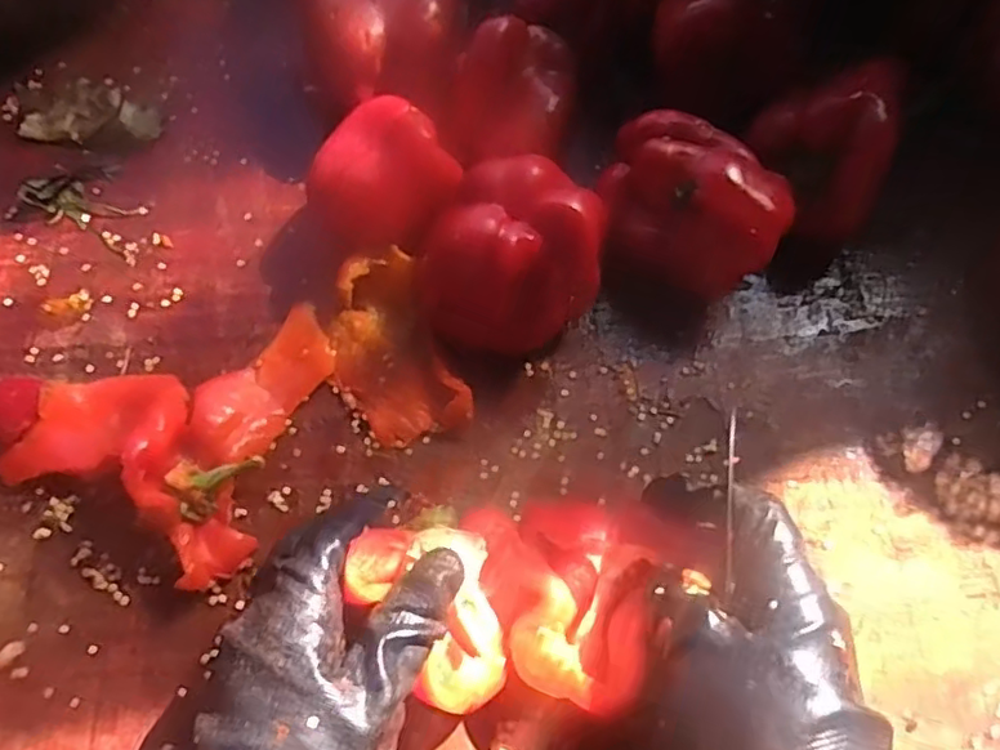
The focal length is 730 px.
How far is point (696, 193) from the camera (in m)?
0.379
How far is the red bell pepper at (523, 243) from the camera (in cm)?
38.8
